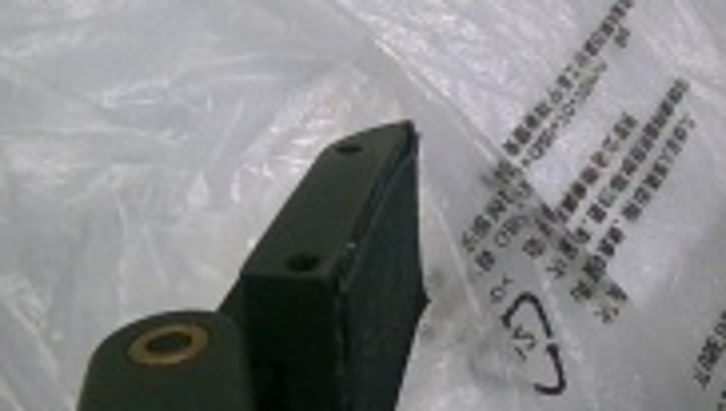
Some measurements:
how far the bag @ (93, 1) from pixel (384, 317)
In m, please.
0.092 metres
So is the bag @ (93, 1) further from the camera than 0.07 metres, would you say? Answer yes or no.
Yes
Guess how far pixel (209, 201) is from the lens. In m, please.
0.146 metres
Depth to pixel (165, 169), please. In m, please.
0.147 metres
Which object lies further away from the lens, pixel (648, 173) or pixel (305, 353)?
Pixel (648, 173)
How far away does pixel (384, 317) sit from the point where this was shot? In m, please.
0.092 metres
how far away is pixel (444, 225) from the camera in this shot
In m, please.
0.151 metres
